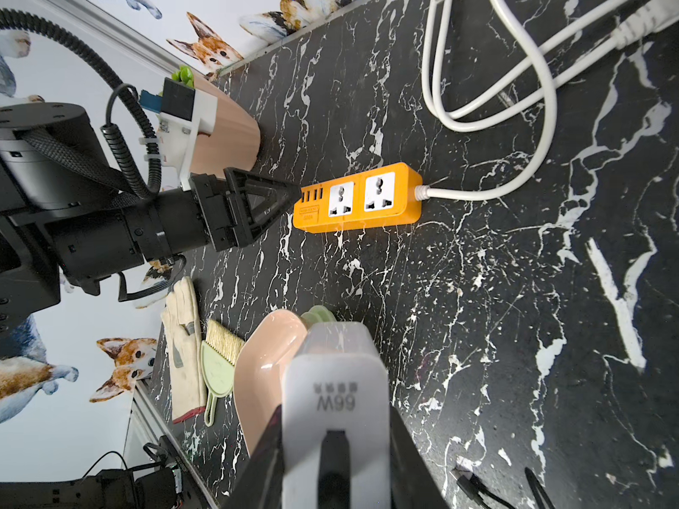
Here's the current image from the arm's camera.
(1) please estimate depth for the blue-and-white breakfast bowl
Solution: I can't tell, because I don't see any blue-and-white breakfast bowl.
(2) Tell me the distance from the camera to the spot at pixel (x=218, y=260).
Solution: 532 mm.
(3) Given 300 mm, is the spot at pixel (x=261, y=267) nearer the camera than that? True or false?
Solution: False.
(4) Give the pixel coordinates of a white charger.
Solution: (x=336, y=387)
